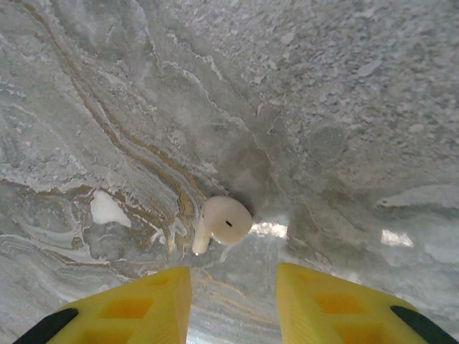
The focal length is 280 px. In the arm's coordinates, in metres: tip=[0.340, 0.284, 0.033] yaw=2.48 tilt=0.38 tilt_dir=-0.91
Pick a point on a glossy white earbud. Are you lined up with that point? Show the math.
Glossy white earbud: pixel (225, 220)
Spot straight below the gripper: (248, 250)
Offset right in the picture ≈ -0.007 m
Offset up in the picture ≈ 0.016 m
Picture right, in the arm's axes = (cos(yaw), sin(yaw)) = (cos(2.48), sin(2.48)) = (-0.789, 0.614)
Picture up, in the arm's axes = (-sin(yaw), cos(yaw)) = (-0.614, -0.789)
Move = offset right · picture right + offset up · picture up = -0.007 · (-0.789, 0.614) + 0.016 · (-0.614, -0.789) = (-0.004, -0.017) m
Target = tip + move = (0.340, 0.284) + (-0.004, -0.017) = (0.336, 0.267) m
Length of the move = √((-0.004)² + (-0.017)²) = 0.017 m
Lined up (within 0.02 m)? 0.017 < 0.02, so yes
